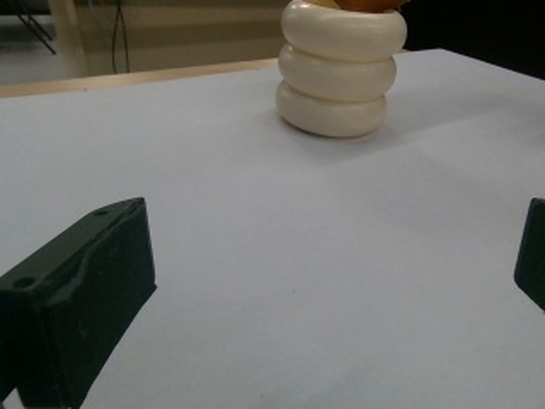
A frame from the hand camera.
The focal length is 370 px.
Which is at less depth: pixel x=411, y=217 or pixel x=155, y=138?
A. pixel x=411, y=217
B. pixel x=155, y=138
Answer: A
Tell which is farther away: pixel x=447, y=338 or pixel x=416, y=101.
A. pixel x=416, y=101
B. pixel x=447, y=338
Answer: A
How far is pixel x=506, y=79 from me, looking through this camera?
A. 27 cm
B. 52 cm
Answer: B
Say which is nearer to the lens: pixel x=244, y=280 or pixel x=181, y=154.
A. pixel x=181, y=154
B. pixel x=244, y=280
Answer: B
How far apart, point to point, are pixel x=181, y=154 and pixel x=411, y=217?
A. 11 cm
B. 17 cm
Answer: B
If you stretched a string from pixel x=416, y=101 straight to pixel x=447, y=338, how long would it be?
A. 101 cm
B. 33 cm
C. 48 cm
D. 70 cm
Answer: B
